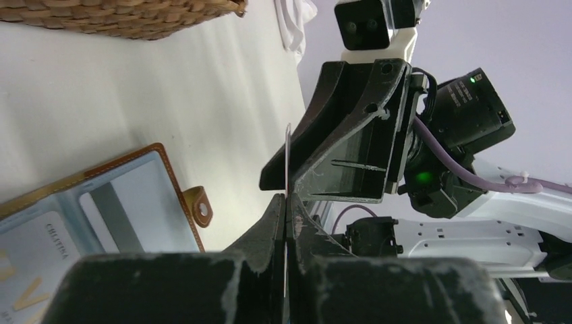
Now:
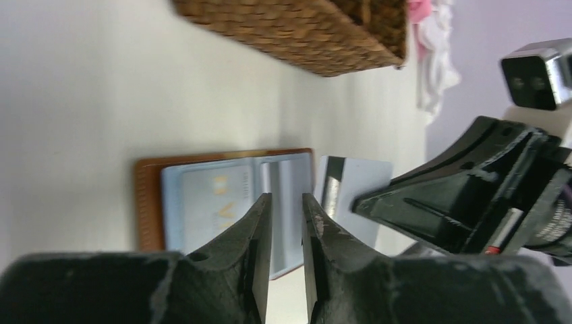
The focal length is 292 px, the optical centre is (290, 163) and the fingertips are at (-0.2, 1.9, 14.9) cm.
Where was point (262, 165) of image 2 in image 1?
[79, 199]
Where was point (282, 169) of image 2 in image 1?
[118, 190]
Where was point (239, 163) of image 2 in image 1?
[31, 215]
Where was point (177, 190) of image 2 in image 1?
out of view
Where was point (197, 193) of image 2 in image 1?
out of view
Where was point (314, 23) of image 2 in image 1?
out of view
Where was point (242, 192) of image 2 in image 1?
[57, 252]
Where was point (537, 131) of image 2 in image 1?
[407, 64]
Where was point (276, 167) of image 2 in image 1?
[106, 193]
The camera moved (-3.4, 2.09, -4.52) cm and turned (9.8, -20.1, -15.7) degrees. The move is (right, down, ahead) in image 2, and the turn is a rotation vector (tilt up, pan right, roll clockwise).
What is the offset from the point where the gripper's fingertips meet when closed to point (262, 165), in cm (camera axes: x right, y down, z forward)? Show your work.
Same point in image 1: (79, 199)
Lens distortion: small
Without the rotation = (79, 199) rotated by (-9.8, 20.1, 15.7) degrees = (197, 203)
Parallax in x = 197 - 262 = -65 px
Pixels from centre = 197 - 290 = -93 px
Depth = (focal length * move right - pixels from centre * move ahead) / parallax = (292 * (-3.4) - (-93) * (-4.52)) / (-65) = (-992.8 - 420.36) / (-65) = -1413.16 / (-65) = 21.7 cm
Right of the camera = (x - centre x) * depth / focal length = (262 - 290) * 21.7 / 292 = -2.1 cm
Down from the camera = (y - centre y) * depth / focal length = (165 - 163) * 21.7 / 292 = 0.1 cm
Offset = (right, down, depth) - fingertips = (-2.1, 0.1, 21.7) - (-0.2, 1.9, 14.9) = (-1.9, -1.8, 6.8) cm
Would the fingertips close on that exact spot? no
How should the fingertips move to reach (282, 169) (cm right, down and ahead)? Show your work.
Same point in image 1: (118, 190)
Lens distortion: small
Without the rotation = (118, 190) rotated by (-9.8, 20.1, 15.7) degrees = (227, 205)
Parallax in x = 227 - 282 = -55 px
Pixels from centre = 227 - 290 = -63 px
Depth = (focal length * move right - pixels from centre * move ahead) / parallax = (292 * (-3.4) - (-63) * (-4.52)) / (-55) = (-992.8 - 284.76) / (-55) = -1277.56 / (-55) = 23.2 cm
Right of the camera = (x - centre x) * depth / focal length = (282 - 290) * 23.2 / 292 = -0.6 cm
Down from the camera = (y - centre y) * depth / focal length = (169 - 163) * 23.2 / 292 = 0.5 cm
Offset = (right, down, depth) - fingertips = (-0.6, 0.5, 23.2) - (-0.2, 1.9, 14.9) = (-0.4, -1.4, 8.3) cm
Would the fingertips close on that exact spot? no
